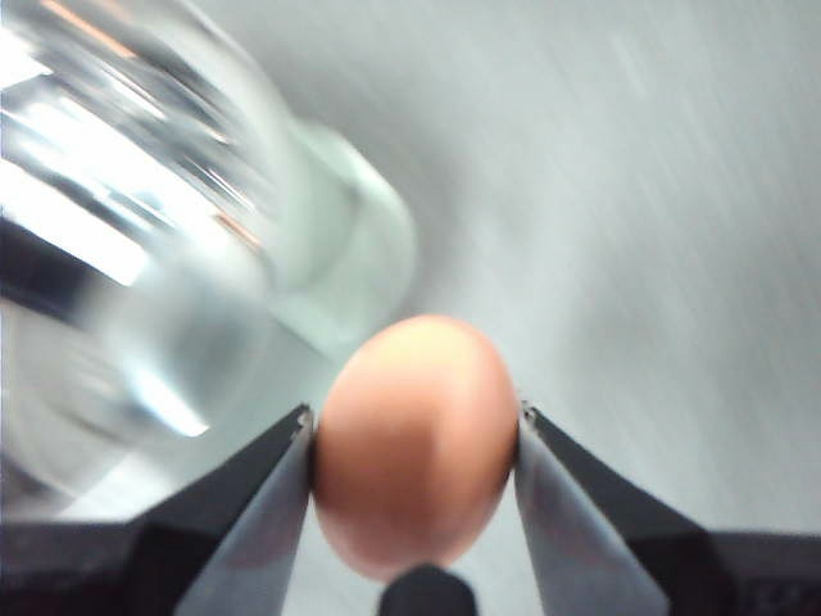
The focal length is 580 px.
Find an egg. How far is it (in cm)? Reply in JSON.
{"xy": [414, 448], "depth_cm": 10.6}
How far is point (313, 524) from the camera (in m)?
0.31
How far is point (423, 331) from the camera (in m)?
0.12
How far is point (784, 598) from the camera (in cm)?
5.4
